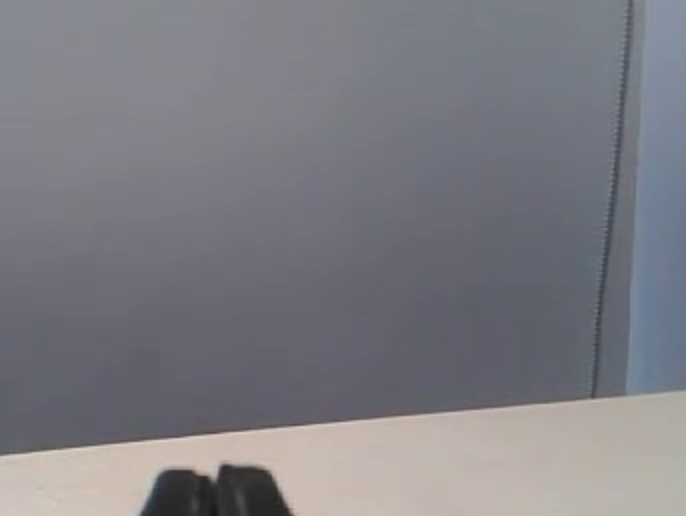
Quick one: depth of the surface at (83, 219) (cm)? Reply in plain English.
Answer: From where the picture was taken, the surface at (83, 219) is about 86.0 cm away.
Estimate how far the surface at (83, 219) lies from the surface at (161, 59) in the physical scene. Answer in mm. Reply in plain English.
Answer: The real-world distance between the surface at (161, 59) and the surface at (83, 219) is approximately 157 mm.
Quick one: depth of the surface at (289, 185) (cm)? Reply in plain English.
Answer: Relative to the camera, the surface at (289, 185) sits at a depth of 89.5 cm.
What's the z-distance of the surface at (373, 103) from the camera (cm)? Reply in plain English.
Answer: The estimated depth of the surface at (373, 103) from the camera is 89.2 cm.
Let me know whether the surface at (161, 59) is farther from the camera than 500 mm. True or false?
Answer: True
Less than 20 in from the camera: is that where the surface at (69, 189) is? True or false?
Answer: False
